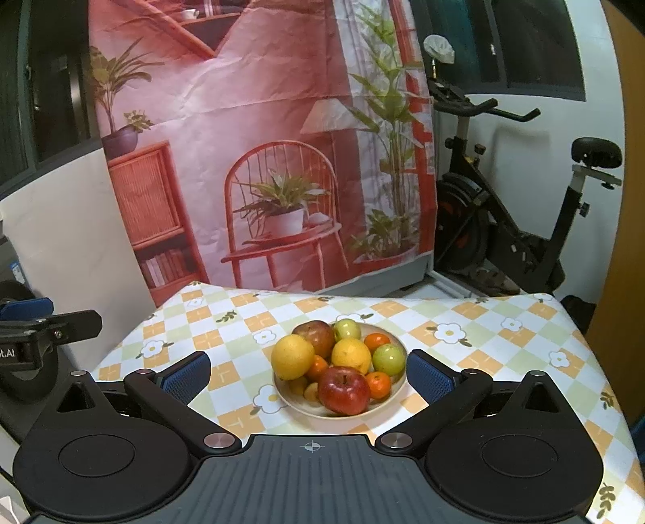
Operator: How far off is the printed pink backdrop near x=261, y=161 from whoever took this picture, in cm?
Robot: Around 92.2 cm
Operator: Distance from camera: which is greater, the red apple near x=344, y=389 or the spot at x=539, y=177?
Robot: The spot at x=539, y=177
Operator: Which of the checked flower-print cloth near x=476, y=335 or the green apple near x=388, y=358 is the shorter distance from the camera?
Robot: The green apple
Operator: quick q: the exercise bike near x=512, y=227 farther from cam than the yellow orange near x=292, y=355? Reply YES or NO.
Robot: YES
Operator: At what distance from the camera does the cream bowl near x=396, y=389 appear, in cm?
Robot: Around 36.0 cm
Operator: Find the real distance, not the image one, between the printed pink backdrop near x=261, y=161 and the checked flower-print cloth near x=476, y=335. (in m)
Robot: Around 0.808 m
